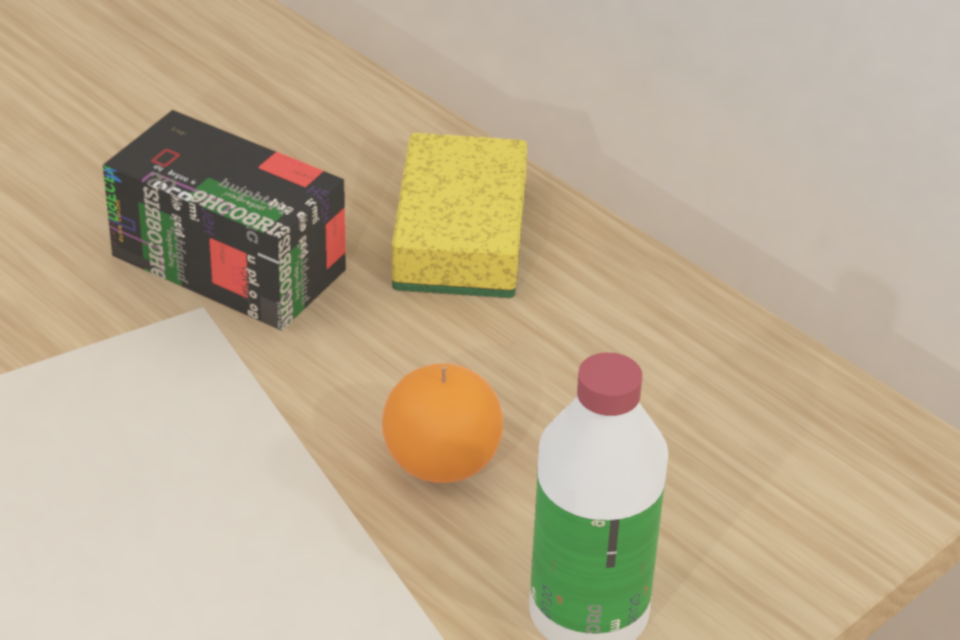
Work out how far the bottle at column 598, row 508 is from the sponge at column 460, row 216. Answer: 32.1 centimeters
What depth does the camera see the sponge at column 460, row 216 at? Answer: 130.5 centimeters
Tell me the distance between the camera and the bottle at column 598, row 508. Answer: 103.1 centimeters
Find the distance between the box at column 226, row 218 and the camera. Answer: 124.5 centimeters
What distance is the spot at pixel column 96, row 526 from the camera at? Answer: 115.4 centimeters
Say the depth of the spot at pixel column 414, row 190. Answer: 132.3 centimeters
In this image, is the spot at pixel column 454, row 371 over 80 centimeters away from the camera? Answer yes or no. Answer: yes
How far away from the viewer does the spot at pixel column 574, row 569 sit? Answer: 106.1 centimeters
